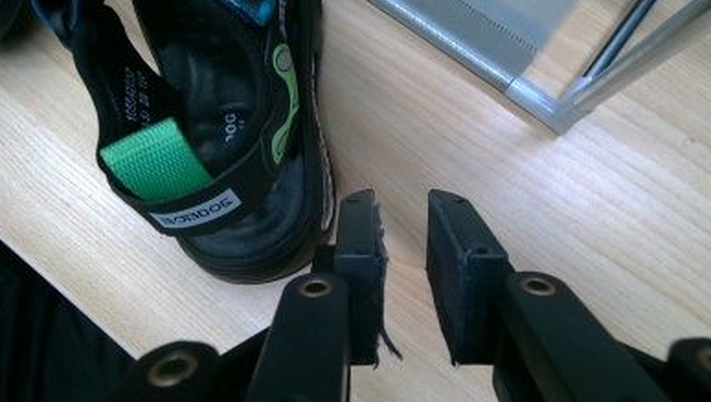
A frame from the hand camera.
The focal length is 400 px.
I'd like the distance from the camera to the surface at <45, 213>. 0.202 meters.
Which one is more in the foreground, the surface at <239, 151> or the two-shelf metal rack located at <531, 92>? The surface at <239, 151>.
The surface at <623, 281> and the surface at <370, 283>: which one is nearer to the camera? The surface at <370, 283>.
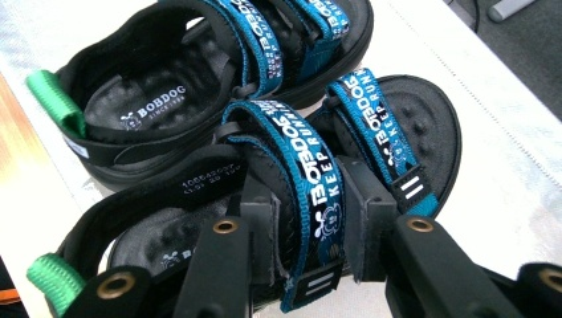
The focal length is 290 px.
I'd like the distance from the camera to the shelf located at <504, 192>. 0.173 meters.
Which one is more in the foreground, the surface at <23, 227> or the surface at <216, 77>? The surface at <216, 77>.
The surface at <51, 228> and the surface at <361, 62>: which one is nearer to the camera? The surface at <361, 62>.
